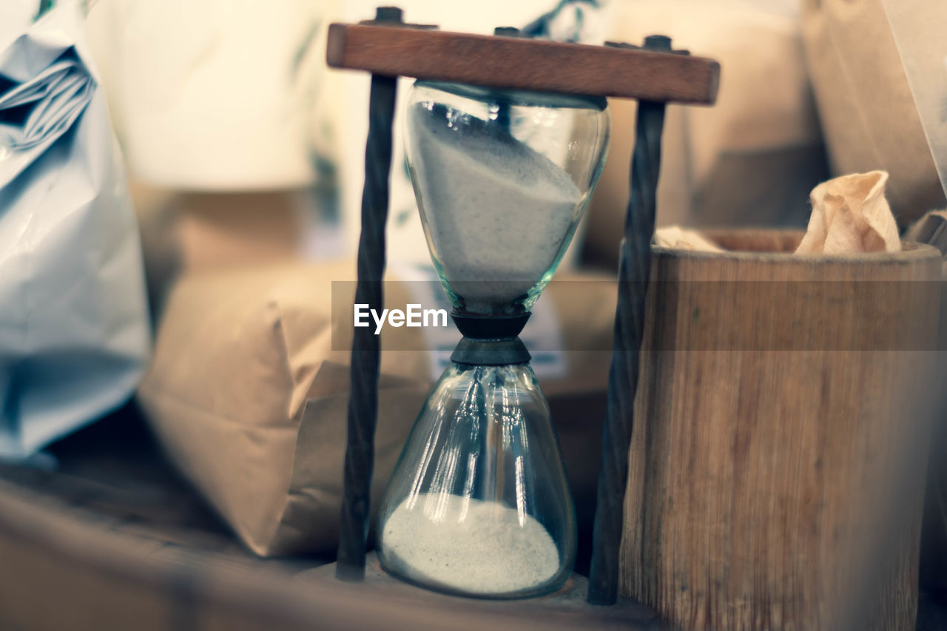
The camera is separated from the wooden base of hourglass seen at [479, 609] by 289mm.
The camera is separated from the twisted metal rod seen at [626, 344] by 314mm.
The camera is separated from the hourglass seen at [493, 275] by 314mm.
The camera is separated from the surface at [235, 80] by 415mm.
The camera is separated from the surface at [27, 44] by 381mm.
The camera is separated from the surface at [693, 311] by 320mm.
